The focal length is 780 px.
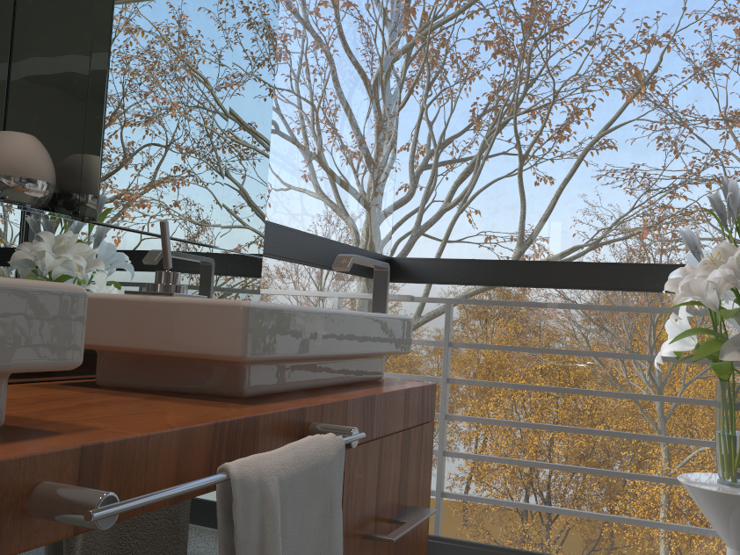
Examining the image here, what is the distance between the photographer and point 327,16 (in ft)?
14.9

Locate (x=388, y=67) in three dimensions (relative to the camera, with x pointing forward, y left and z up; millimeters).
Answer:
(13897, -320, 3751)

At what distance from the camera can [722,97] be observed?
14.0 ft

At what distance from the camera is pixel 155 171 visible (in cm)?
151

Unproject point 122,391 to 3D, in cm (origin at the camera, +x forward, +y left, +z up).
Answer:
(120, 38, -18)

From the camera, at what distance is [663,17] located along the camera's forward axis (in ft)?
15.2

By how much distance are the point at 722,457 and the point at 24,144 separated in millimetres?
1756

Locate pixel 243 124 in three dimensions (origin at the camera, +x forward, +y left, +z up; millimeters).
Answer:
(1839, 298, 362)

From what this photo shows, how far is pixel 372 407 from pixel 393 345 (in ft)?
0.95

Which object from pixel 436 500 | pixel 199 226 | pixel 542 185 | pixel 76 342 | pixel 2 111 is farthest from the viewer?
pixel 436 500

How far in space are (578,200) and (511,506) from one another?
2958 millimetres

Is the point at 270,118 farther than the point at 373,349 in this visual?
Yes

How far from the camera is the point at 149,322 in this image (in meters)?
1.15

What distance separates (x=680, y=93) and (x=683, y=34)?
35 centimetres

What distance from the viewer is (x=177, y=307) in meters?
1.14

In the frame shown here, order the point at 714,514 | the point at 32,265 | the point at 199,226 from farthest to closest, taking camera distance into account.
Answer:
the point at 714,514
the point at 199,226
the point at 32,265

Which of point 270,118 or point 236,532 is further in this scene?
point 270,118

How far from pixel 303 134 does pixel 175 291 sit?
15322 millimetres

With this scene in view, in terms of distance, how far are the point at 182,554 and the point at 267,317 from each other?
352 millimetres

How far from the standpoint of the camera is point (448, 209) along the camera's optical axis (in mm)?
16743

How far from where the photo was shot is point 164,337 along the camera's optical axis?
1141mm

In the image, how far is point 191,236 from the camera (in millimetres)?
1624

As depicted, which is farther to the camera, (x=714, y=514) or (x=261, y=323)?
(x=714, y=514)
